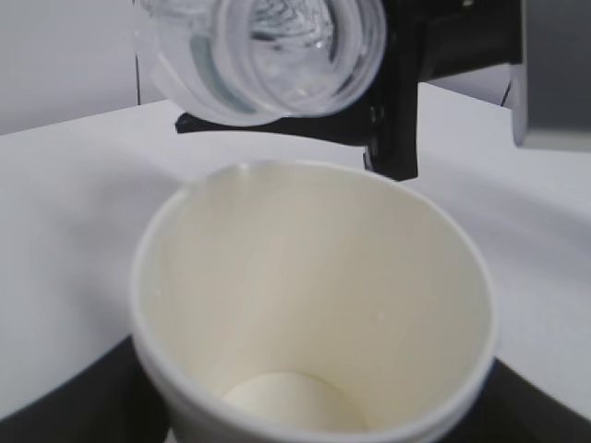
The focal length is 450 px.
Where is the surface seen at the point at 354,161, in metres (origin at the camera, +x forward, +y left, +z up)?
(0.395, -0.051, 0.040)

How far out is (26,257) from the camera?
234mm

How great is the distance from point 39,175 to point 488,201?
32.9cm

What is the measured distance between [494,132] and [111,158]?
1.336ft

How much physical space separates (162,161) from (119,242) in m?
0.11

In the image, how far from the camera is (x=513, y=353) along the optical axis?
0.22m

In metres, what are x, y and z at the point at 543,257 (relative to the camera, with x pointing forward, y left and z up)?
(0.302, -0.163, -0.034)

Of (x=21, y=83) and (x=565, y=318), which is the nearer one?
(x=565, y=318)

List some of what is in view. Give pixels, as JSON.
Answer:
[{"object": "cup", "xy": [305, 304]}]

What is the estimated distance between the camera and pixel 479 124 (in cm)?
53.8

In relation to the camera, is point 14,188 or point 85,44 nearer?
point 14,188

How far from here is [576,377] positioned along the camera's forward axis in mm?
214

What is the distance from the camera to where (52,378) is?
177 millimetres

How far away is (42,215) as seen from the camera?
266 millimetres

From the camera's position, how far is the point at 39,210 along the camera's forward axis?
0.27m

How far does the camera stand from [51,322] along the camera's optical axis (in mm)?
200

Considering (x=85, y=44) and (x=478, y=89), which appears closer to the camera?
(x=85, y=44)

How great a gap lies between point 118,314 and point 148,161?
157mm
